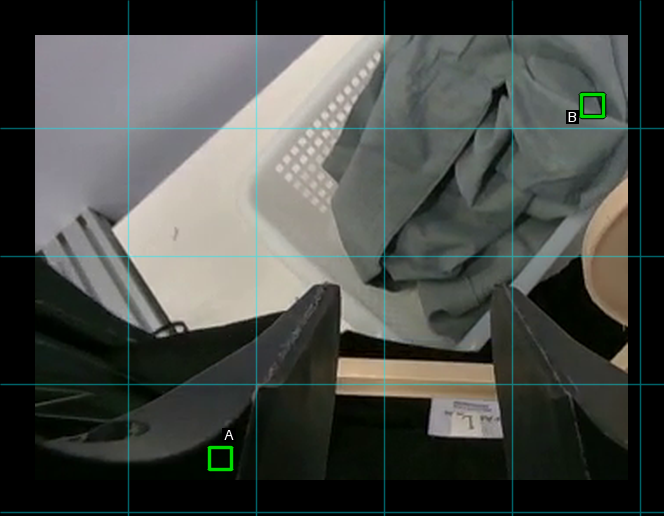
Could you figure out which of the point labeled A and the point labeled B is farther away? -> the point labeled B
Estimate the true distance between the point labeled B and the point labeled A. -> approx. 40.7 cm
